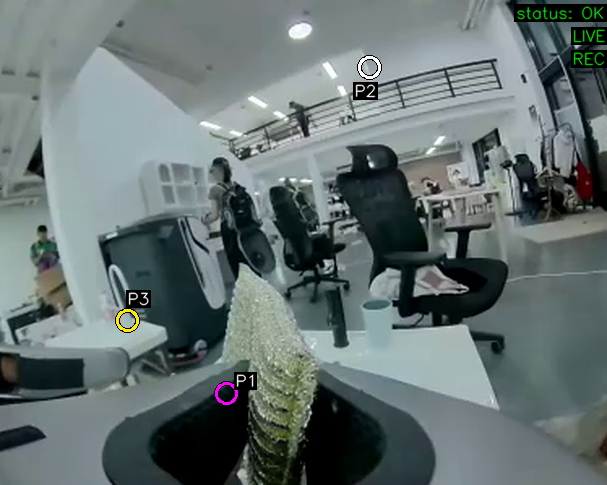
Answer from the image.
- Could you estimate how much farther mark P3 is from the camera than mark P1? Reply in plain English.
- 0.95m more distance.
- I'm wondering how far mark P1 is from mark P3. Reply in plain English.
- 1.33m or so.
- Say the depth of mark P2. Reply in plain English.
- It's 5.06m away.
